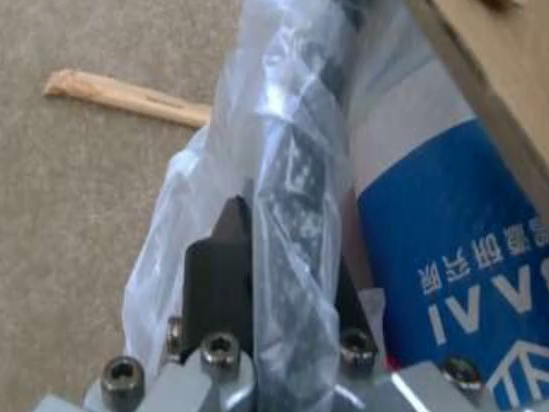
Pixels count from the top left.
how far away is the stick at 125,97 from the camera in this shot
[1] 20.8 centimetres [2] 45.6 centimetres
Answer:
2
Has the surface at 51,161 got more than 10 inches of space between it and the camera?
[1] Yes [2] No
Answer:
1
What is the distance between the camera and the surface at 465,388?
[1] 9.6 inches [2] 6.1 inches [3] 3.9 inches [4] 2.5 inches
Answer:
3
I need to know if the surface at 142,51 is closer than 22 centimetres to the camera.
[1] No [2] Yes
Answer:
1
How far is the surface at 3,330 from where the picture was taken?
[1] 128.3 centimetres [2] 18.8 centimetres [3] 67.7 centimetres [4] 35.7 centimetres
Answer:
4
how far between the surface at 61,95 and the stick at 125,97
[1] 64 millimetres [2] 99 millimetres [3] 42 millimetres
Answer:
1
